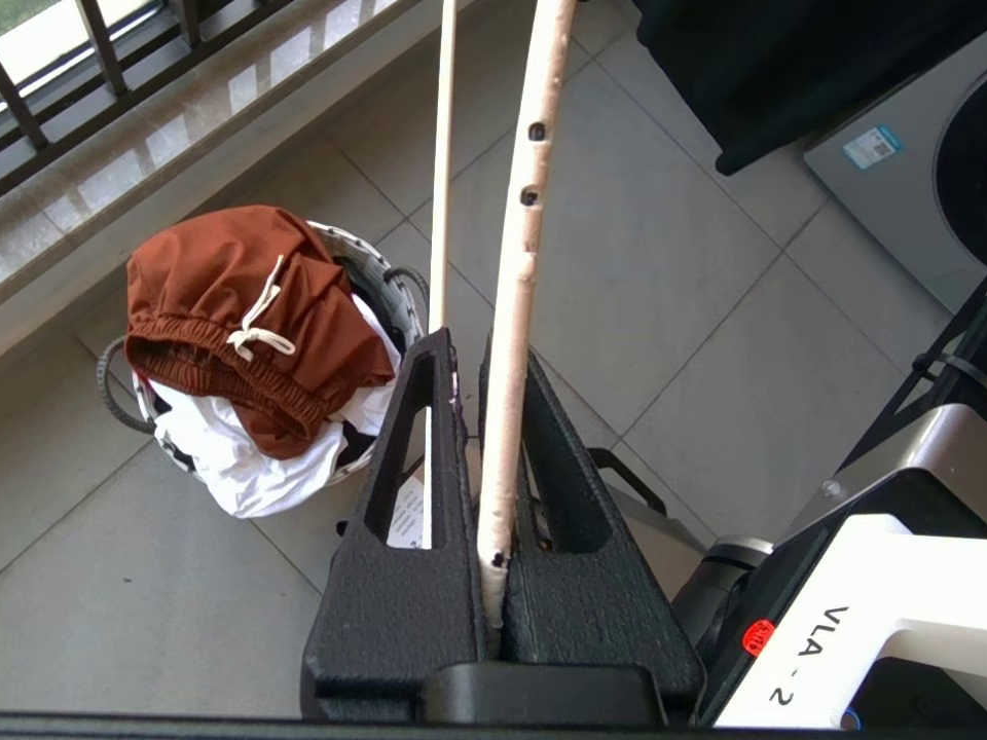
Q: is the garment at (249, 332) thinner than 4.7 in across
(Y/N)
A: N
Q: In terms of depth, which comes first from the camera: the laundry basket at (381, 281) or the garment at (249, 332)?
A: the garment
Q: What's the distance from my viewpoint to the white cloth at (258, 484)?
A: 32.4 in
